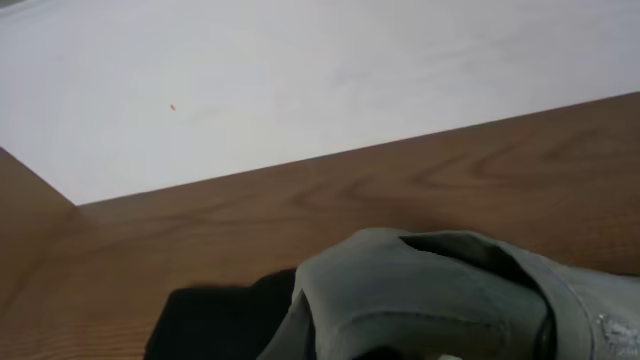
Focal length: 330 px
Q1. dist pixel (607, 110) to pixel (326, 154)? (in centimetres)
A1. Just about 46.1 centimetres.

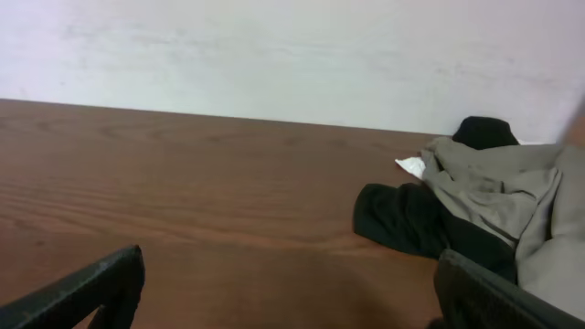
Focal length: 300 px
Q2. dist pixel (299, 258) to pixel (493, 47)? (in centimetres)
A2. Just about 52.1 centimetres.

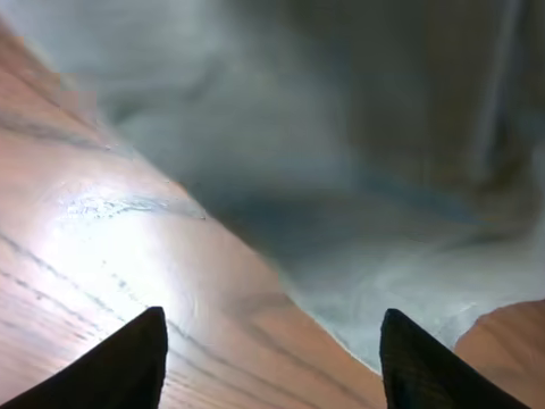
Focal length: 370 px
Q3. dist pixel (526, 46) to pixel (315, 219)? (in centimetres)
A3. Just about 14.3 centimetres.

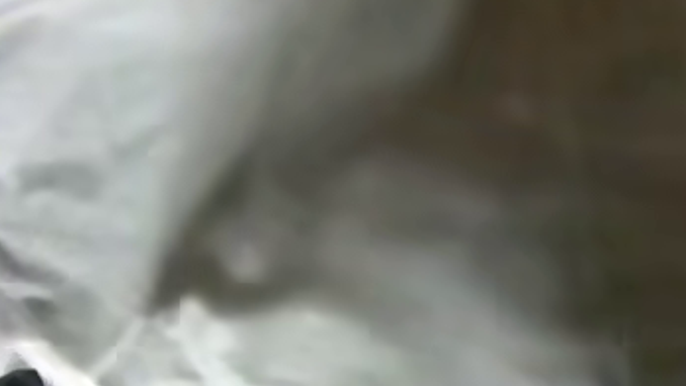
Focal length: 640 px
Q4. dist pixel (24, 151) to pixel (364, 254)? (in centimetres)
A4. Just about 9.6 centimetres.

